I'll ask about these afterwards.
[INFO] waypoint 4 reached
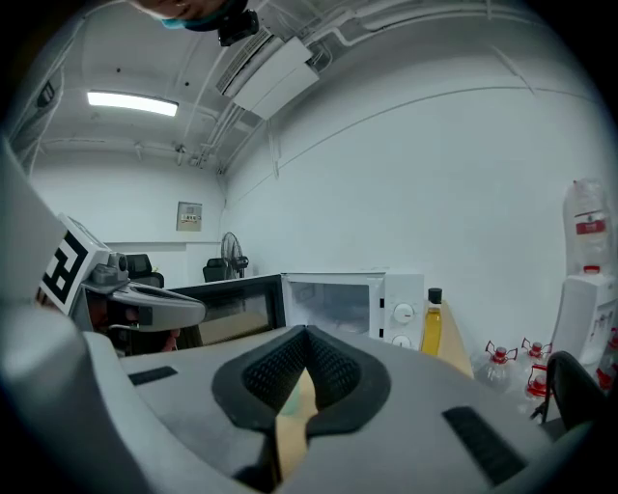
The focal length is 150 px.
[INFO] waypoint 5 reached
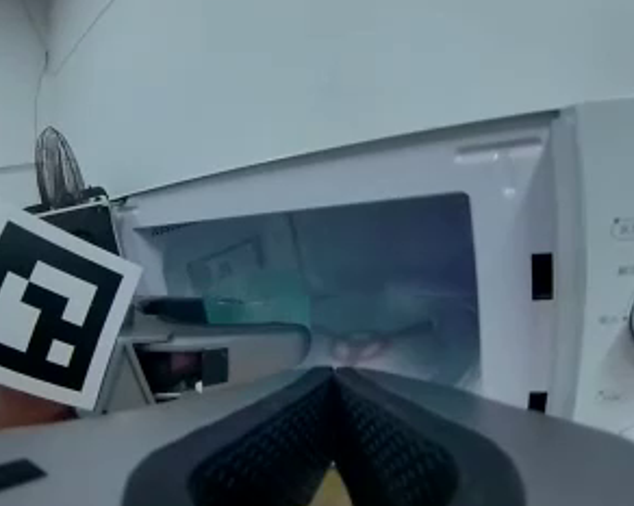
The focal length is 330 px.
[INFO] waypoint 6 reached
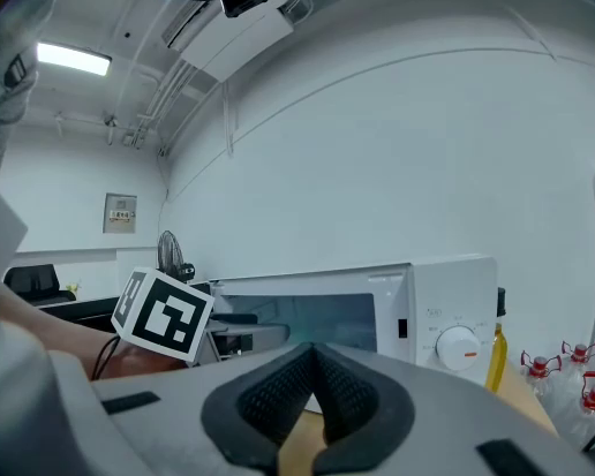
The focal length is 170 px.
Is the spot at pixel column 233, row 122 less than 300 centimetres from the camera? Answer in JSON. {"answer": true}
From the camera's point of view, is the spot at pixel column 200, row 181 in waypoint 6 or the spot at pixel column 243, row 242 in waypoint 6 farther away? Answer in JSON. {"answer": "spot at pixel column 200, row 181 in waypoint 6"}
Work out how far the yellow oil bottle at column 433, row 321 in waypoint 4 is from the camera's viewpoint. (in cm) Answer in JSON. {"answer_cm": 25.3}
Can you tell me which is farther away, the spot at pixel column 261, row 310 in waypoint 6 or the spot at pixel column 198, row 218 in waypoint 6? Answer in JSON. {"answer": "spot at pixel column 198, row 218 in waypoint 6"}
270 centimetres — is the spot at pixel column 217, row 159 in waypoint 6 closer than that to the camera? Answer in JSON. {"answer": true}
